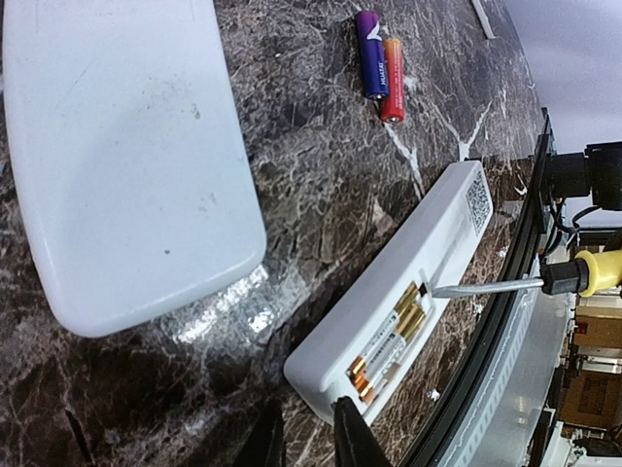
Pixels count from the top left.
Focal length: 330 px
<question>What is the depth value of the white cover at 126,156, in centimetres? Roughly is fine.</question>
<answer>6 centimetres.</answer>
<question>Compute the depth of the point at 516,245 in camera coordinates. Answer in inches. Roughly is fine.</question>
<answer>11 inches.</answer>
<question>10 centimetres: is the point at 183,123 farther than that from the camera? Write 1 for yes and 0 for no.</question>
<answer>0</answer>
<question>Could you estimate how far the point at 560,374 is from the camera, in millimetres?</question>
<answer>538 millimetres.</answer>
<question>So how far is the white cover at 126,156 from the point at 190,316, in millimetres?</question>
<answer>47 millimetres.</answer>
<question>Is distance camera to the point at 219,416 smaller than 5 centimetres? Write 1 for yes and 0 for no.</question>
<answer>0</answer>
